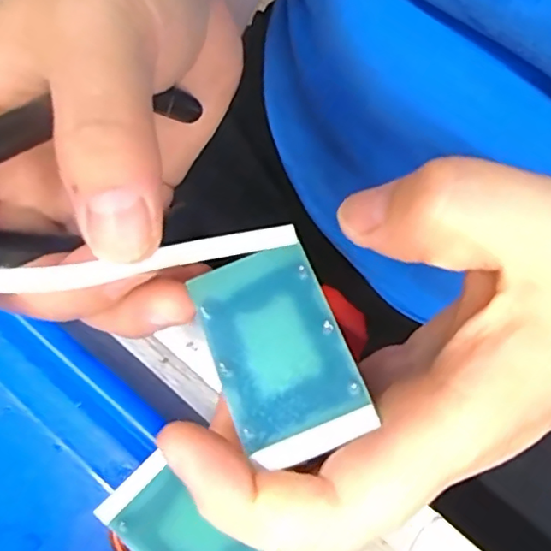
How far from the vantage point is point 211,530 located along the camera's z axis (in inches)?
6.49

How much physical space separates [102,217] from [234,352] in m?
0.04

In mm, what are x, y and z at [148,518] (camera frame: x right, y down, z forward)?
(-36, 70, 164)

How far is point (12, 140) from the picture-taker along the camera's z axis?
127 mm

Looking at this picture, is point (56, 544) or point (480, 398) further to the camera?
point (56, 544)

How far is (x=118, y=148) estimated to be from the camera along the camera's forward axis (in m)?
0.12

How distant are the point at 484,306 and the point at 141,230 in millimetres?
74

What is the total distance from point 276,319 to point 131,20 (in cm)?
7.4

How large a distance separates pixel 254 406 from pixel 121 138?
0.210 feet

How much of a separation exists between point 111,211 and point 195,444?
0.167ft

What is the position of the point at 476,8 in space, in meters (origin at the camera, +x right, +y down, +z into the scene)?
(0.066, -0.087, 0.188)

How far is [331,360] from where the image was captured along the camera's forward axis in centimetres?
13.0

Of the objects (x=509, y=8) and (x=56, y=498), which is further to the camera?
(x=56, y=498)

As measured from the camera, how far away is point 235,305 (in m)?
0.14

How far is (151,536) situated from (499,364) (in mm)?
107

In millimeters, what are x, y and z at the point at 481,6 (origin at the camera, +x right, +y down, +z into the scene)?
(67, -87, 185)

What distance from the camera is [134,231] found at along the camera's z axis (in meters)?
0.12

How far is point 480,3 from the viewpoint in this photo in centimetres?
18.5

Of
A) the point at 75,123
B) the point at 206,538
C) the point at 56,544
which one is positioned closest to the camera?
the point at 75,123

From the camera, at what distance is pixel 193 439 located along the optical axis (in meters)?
0.12

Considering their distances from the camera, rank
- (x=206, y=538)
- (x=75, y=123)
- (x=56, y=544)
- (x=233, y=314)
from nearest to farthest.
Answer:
(x=75, y=123)
(x=233, y=314)
(x=206, y=538)
(x=56, y=544)

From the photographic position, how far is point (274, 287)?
13.9 centimetres
